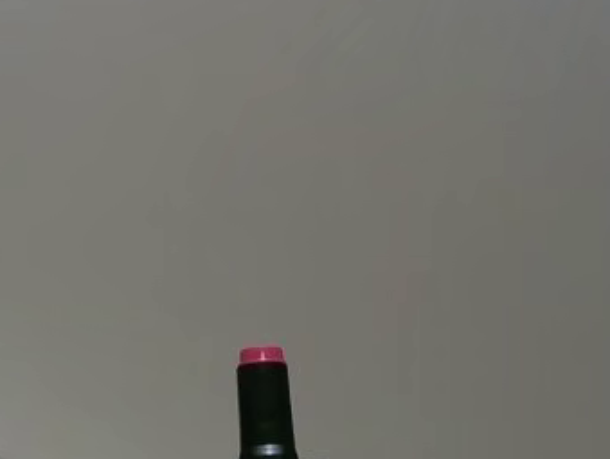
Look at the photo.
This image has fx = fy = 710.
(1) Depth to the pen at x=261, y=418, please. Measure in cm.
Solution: 15.6 centimetres or so.
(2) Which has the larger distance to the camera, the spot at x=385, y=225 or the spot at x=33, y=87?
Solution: Probably the spot at x=33, y=87.
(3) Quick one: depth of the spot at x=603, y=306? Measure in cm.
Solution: I'd say 32.3 centimetres.
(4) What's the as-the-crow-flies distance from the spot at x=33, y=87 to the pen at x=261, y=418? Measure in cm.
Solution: Approximately 35.2 centimetres.
